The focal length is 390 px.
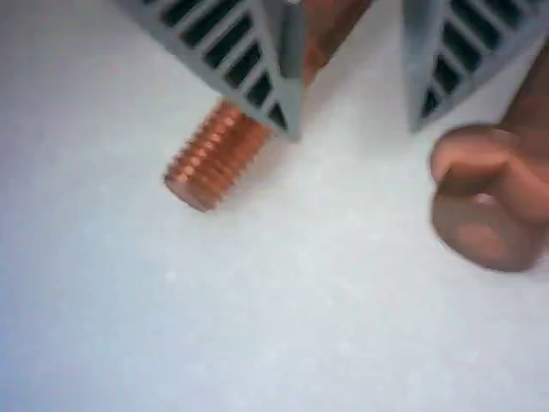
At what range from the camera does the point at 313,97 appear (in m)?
0.14

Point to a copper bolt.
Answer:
(215,159)
